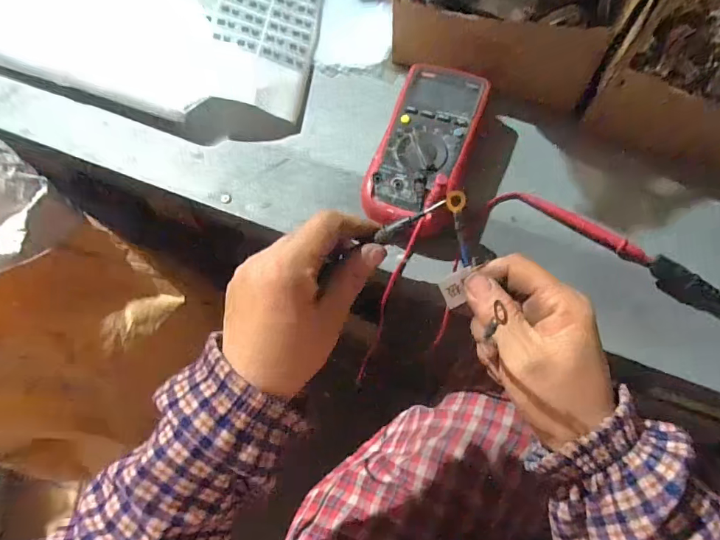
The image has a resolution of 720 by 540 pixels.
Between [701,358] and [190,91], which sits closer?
[701,358]

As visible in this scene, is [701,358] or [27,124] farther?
[27,124]

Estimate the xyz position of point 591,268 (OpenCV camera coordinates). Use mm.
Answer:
(209, -1, 382)

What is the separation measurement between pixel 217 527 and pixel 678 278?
40.5cm

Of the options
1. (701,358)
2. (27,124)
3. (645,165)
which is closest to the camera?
(701,358)

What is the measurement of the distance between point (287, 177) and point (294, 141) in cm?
4.4

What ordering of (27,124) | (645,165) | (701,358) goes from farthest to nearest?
(27,124) → (645,165) → (701,358)

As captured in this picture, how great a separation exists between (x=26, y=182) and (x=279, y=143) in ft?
0.906

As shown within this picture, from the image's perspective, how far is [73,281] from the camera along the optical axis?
0.500 metres

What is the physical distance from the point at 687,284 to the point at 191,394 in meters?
0.391

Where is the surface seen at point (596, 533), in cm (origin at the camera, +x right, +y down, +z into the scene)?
(12.6, 14.0, 22.0)

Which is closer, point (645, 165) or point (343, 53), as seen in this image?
point (645, 165)

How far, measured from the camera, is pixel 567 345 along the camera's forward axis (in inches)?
9.02

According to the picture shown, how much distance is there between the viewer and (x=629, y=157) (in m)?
0.423

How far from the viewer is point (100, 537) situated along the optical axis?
23.6 cm

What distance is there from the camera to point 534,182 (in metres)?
0.417

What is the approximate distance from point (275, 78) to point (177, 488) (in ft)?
1.287

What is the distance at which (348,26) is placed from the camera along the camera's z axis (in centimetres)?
52.0

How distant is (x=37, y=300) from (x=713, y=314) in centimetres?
64.7

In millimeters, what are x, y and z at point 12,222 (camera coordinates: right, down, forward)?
(-368, -49, 472)

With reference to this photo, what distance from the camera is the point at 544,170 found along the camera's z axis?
42.4 cm

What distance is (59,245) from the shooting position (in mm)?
492

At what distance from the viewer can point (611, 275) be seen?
0.377 m
